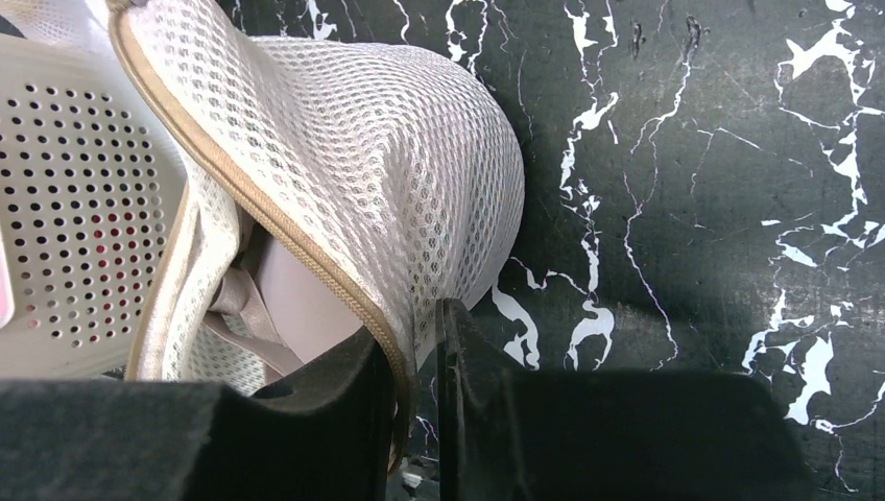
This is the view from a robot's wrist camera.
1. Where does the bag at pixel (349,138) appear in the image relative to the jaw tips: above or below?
The bag at pixel (349,138) appears above the jaw tips in the image.
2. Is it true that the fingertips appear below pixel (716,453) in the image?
No.
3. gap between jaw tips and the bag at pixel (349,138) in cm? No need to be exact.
It measures 6 centimeters.
